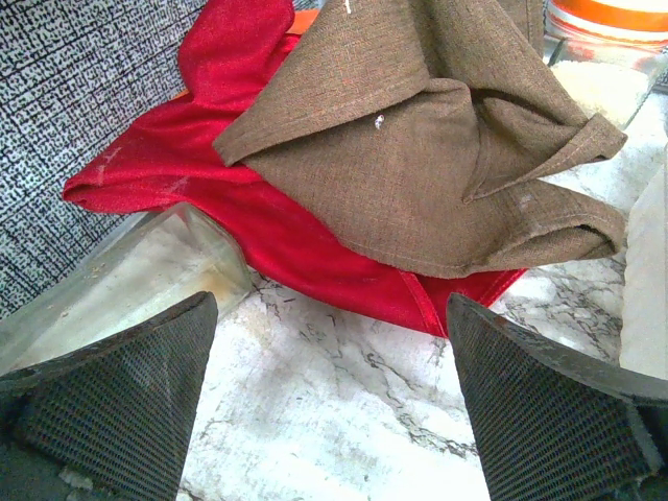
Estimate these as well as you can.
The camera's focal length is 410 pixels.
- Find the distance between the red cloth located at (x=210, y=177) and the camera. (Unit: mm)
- Roughly 268 millimeters.
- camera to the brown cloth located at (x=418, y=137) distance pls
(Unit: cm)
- Maybe 25.4 centimeters.
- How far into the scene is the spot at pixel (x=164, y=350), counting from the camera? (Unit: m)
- Roughly 0.107 meters from the viewpoint.
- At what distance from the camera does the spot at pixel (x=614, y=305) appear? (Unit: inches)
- Looks like 9.7 inches.
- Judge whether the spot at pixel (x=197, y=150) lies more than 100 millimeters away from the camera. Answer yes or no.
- Yes.
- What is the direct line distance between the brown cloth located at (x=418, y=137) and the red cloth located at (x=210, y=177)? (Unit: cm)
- It comes to 13.6 centimeters.
